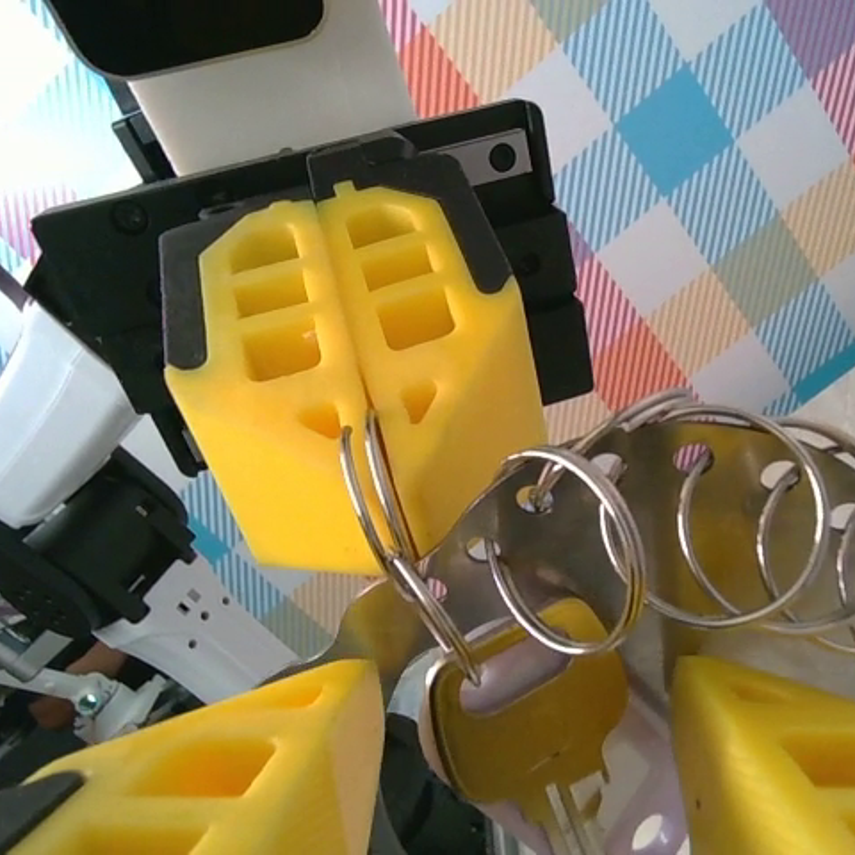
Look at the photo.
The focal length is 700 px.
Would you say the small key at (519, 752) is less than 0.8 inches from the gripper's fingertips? yes
